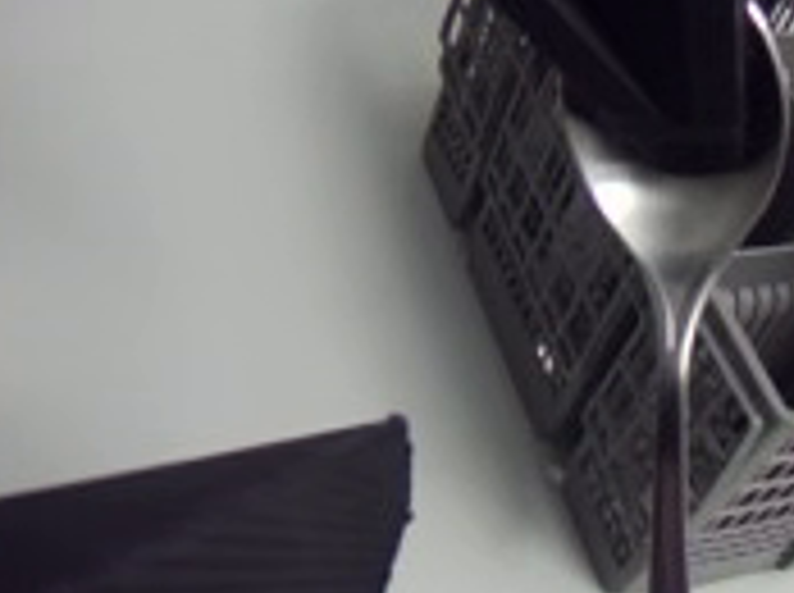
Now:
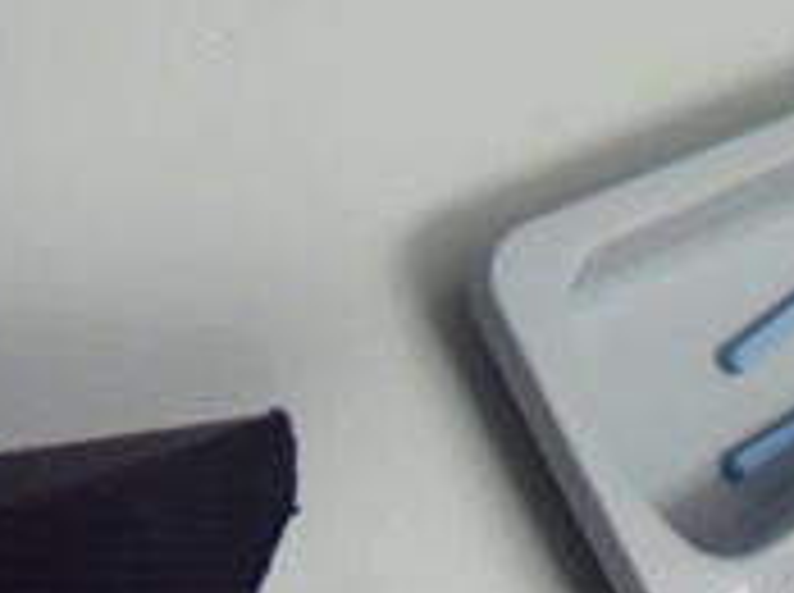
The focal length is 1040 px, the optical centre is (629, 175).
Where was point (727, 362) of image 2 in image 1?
out of view
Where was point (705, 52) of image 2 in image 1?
out of view
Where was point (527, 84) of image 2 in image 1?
out of view
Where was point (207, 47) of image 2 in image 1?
out of view
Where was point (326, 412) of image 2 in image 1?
out of view
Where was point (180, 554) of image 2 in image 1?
on the gripper
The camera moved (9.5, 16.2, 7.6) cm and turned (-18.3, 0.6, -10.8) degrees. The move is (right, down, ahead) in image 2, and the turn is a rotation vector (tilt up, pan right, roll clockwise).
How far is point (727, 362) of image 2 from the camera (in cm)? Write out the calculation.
Same point in image 1: out of view, so can't triangulate
Depth: about 25.8 cm
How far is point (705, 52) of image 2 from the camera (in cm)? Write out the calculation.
Same point in image 1: out of view, so can't triangulate
Depth: about 30.2 cm
